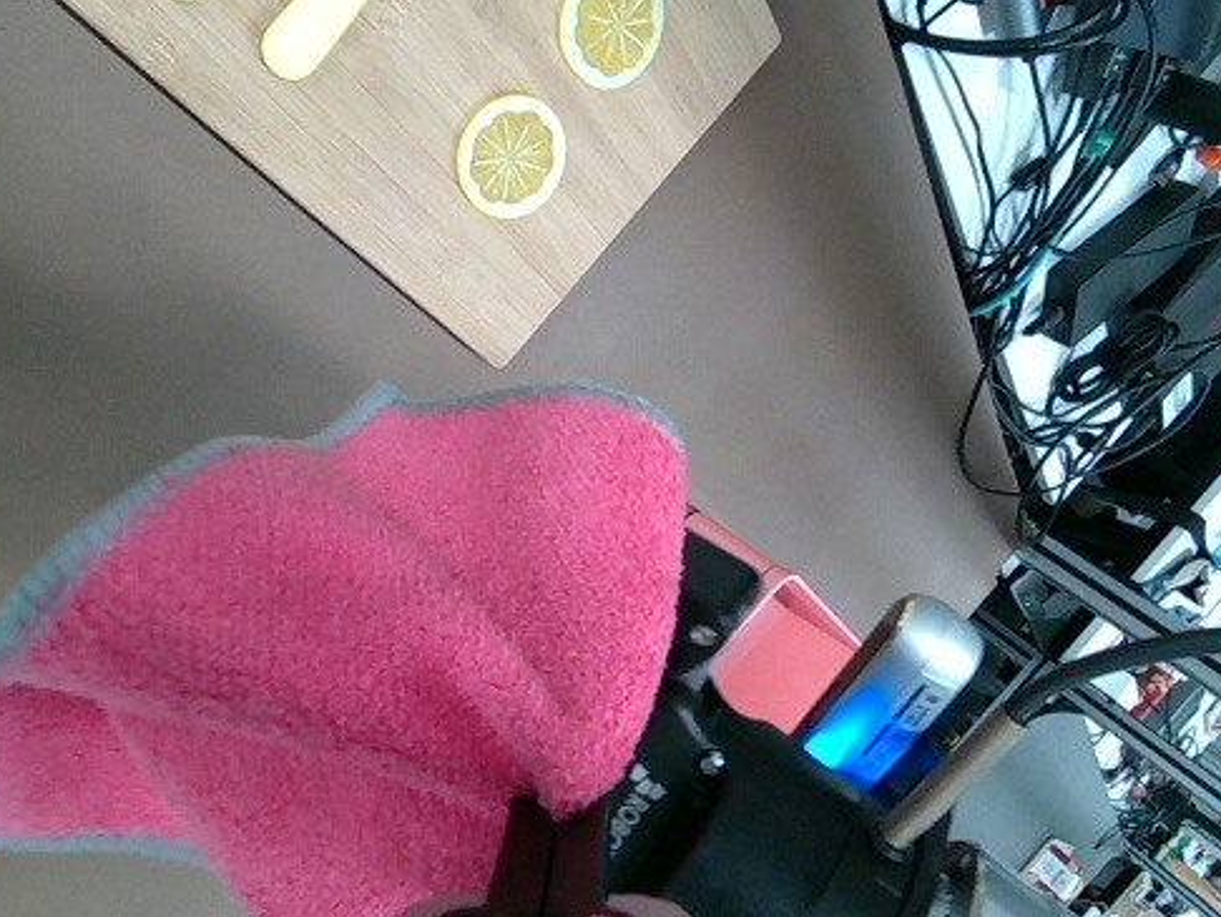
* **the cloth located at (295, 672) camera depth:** 16.5 cm
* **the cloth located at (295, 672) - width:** 10.5 cm
